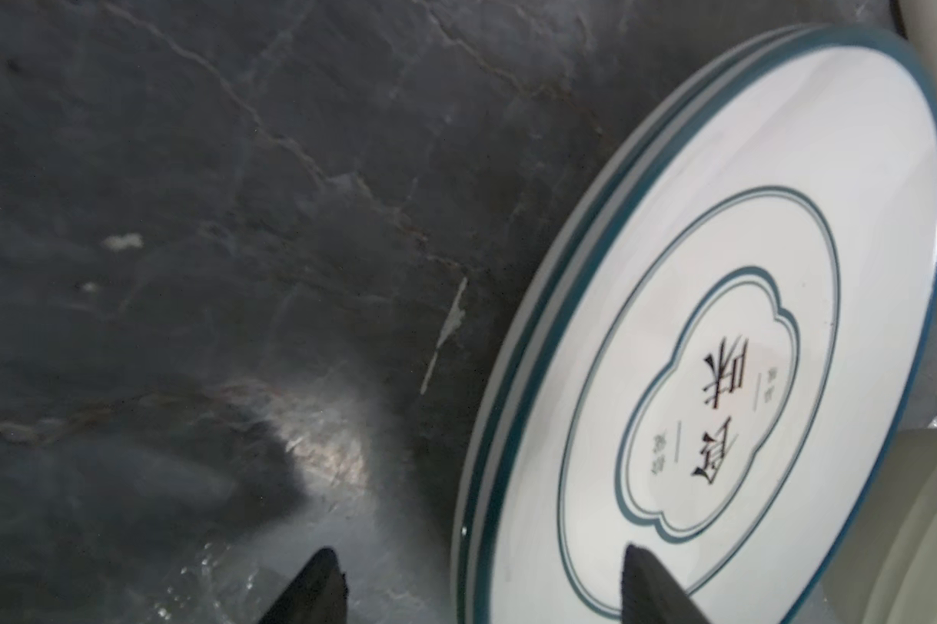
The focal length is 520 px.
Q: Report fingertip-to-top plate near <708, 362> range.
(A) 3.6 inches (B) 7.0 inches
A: A
